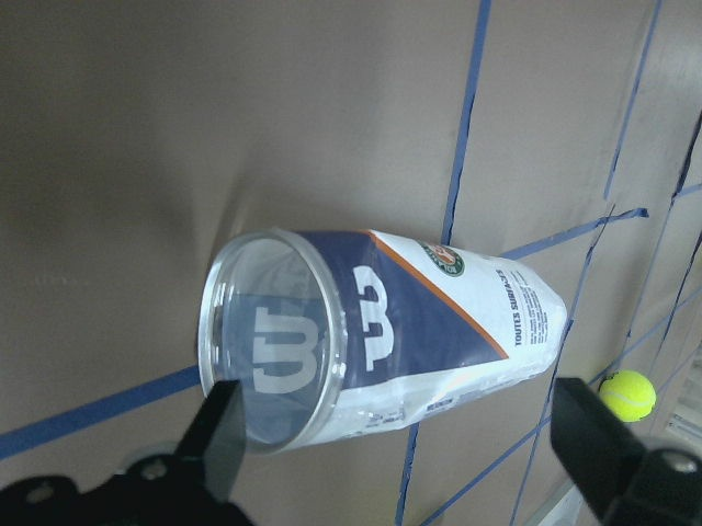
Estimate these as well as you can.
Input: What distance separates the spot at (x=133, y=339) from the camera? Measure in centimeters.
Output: 18.9 centimeters
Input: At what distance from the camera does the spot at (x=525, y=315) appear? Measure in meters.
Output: 0.268 meters
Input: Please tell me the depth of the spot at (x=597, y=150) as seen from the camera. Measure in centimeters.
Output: 42.3 centimeters
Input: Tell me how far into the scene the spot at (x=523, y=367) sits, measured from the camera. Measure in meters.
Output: 0.270 meters
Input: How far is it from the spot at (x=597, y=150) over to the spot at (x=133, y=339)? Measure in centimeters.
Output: 38.4 centimeters
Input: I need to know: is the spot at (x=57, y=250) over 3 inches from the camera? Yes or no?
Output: Yes
